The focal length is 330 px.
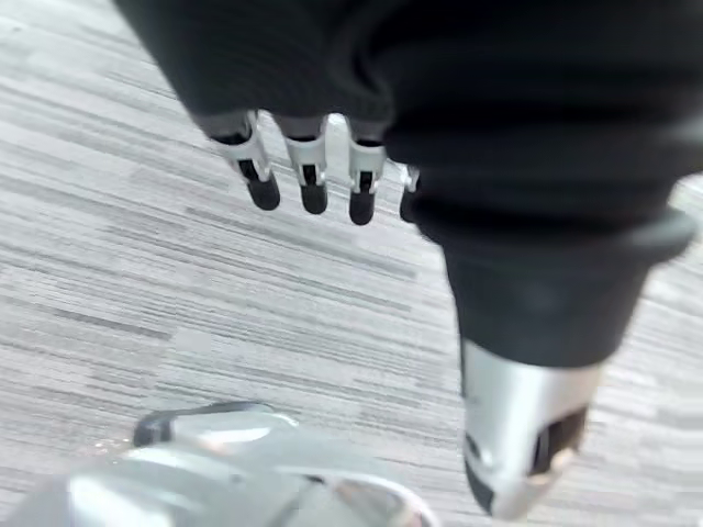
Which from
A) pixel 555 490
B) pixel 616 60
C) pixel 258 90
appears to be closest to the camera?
pixel 616 60

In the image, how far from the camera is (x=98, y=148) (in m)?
0.52

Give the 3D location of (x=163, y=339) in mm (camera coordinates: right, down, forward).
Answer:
(-287, 96, 485)

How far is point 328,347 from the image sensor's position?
0.55m

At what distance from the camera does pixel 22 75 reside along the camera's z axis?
515 millimetres

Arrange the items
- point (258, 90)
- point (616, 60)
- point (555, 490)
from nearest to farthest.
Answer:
point (616, 60)
point (258, 90)
point (555, 490)

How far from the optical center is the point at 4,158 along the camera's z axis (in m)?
0.48

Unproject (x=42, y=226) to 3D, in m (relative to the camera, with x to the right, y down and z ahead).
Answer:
(-0.457, -0.068, 0.475)

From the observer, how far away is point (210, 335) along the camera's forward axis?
504 mm

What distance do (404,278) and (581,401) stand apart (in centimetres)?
53.7

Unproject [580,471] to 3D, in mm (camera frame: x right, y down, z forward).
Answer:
(395, 354, 595)

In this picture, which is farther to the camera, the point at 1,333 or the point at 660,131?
the point at 1,333

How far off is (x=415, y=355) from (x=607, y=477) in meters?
0.42

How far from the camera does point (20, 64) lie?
518mm

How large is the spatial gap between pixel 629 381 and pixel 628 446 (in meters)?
0.12

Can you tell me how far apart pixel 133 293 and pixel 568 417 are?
55.9 cm

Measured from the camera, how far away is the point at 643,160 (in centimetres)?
3.3

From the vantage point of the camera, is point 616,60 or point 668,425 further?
point 668,425

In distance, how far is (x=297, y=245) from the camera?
0.57m

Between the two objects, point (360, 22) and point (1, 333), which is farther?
point (1, 333)

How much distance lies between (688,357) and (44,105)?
127.7 centimetres

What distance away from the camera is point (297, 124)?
12.5cm

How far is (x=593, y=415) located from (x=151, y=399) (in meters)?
0.75
